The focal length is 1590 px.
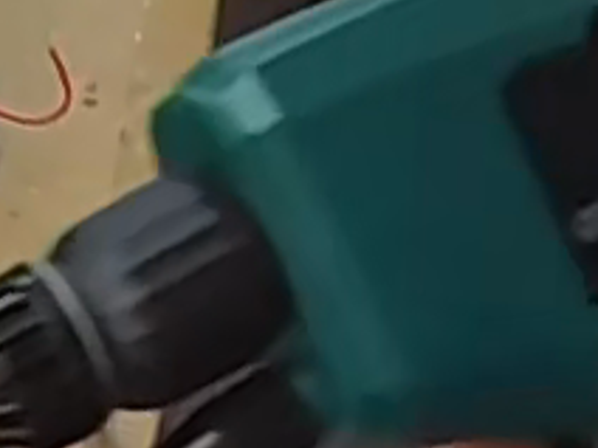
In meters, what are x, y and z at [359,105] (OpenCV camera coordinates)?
(0.007, -0.013, 0.175)

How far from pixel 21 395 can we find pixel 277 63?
0.151 feet

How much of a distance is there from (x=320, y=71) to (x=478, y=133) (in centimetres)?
2.0

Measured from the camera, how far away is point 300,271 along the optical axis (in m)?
0.172

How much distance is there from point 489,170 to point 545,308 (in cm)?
1.7

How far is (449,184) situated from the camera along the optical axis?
0.592 ft

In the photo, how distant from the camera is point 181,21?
0.371 meters

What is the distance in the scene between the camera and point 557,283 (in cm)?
18.7

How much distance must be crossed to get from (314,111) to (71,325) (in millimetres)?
36

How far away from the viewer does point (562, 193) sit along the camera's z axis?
7.48 inches

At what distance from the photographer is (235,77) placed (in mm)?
173

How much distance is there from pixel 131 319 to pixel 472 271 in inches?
1.63

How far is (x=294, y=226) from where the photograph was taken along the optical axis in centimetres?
17.2

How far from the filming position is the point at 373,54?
17.8 cm

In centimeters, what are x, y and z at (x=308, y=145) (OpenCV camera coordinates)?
(0.1, -0.9, 17.2)

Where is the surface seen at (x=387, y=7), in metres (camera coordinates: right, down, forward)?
(0.010, -0.025, 0.181)

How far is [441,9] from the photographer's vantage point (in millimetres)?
182

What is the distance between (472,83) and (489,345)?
0.098 ft
